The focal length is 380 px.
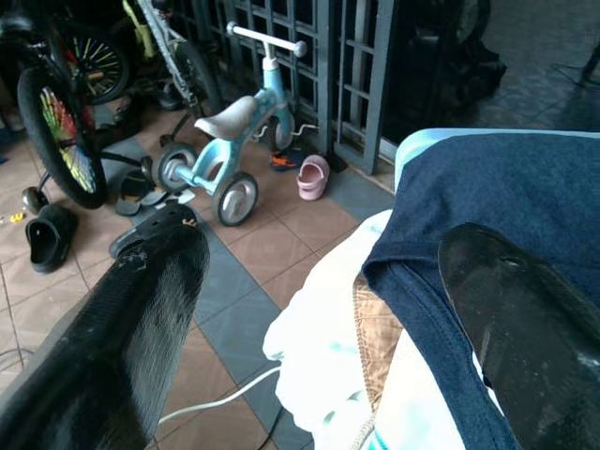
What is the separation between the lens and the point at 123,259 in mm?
74

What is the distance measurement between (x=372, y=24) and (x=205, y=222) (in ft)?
2.464

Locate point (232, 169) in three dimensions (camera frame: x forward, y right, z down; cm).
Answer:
(118.0, -22.4, -16.9)

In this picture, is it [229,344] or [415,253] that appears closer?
[415,253]

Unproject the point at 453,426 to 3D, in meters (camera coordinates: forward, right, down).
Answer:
(0.181, 0.070, 0.096)

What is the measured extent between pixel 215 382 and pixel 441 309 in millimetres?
800

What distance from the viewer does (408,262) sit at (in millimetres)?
215

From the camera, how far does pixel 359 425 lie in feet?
0.730

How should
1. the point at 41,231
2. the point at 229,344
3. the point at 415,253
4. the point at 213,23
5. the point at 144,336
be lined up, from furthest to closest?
the point at 213,23 > the point at 41,231 > the point at 229,344 > the point at 415,253 > the point at 144,336

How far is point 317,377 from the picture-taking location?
288 mm

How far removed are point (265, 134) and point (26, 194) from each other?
80.0 cm

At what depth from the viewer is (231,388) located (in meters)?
0.863

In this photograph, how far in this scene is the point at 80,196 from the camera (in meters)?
1.115

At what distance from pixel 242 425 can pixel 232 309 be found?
27.8 cm

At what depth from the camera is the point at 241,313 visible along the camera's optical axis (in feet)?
3.221

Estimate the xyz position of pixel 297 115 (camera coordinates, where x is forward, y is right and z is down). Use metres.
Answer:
(1.394, -0.028, -0.394)

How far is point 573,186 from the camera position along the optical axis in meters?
0.208

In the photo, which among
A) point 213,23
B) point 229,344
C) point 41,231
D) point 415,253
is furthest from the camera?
point 213,23

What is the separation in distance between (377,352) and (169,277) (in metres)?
0.169

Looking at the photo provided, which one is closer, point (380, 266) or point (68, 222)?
point (380, 266)

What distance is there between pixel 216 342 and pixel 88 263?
0.489m

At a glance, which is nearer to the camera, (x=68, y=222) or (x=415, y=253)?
(x=415, y=253)

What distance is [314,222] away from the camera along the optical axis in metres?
1.174
